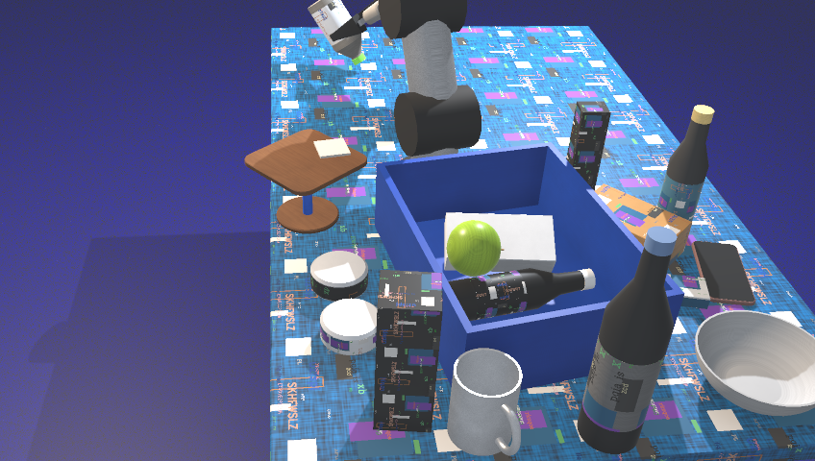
### How far is the bottle seen at 516,290 from where the picture was taken?
Estimated at 1.17 metres.

### Check which of the mug seen at 483,414 and the tile seen at 332,148 is farther from the camera.
Farther: the tile

### the camera and the can seen at 338,276 more than 0.6 metres apart? Yes or no?
yes

### Check whether the point at 394,69 lies at a greater depth than the point at 772,20. Yes or no?
no

### What's the depth of the point at 505,138 in this frame?
It's about 1.63 metres away.

### Along the viewing direction, how far away is the point at 439,212?
Maybe 1.38 metres.

### Is distance camera to the point at 605,447 smaller than 0.66 metres? Yes or no?
no

### The point at 261,241 — depth?
I'd say 2.39 metres.

